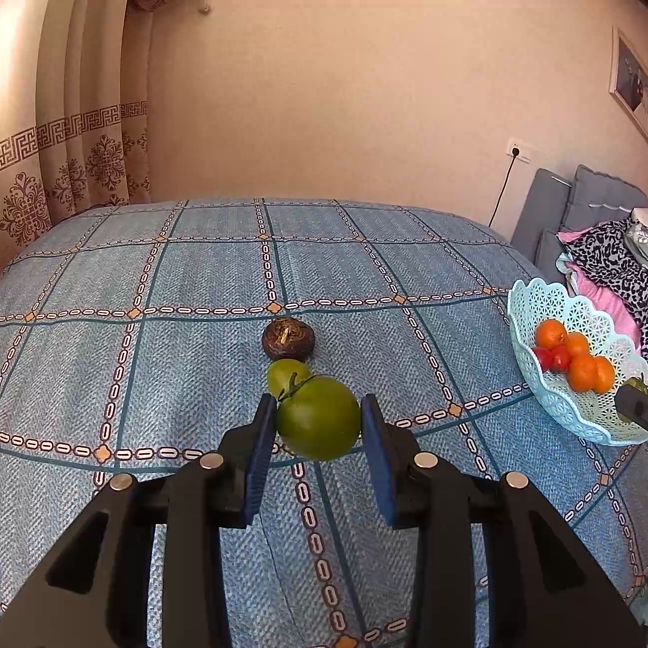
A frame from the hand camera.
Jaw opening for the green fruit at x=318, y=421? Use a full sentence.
The green fruit at x=318, y=421 is approximately 3.2 cm in width.

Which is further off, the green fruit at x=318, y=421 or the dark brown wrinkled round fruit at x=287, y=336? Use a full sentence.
Of the two, the green fruit at x=318, y=421 and the dark brown wrinkled round fruit at x=287, y=336, the farther is the dark brown wrinkled round fruit.

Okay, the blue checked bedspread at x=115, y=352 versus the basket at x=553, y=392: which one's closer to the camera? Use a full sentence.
Measured from the camera, the closer of the blue checked bedspread at x=115, y=352 and the basket at x=553, y=392 is the basket.

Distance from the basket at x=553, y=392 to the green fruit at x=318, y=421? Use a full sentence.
The direct distance between the green fruit at x=318, y=421 and the basket at x=553, y=392 works out to 17.5 cm.

